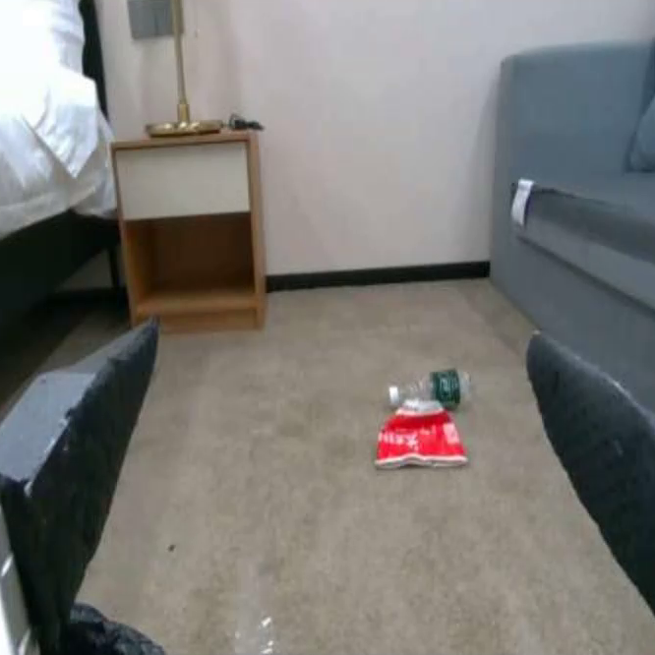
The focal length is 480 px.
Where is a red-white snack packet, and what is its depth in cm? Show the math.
Location: (419, 438)
Edges: (379, 436), (458, 433)
Size in pixels = √((458 - 379)² + (436 - 433)²) = 79 px
True size ≈ 15.4 cm
Depth = focal length × true size / size in pixels = 480 × 15.4 / 79 = 93.6 cm
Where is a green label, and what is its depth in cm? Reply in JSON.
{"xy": [445, 381], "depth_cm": 103.9}
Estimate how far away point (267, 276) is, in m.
1.795
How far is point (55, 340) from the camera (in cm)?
150.5
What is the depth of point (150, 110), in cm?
165.2
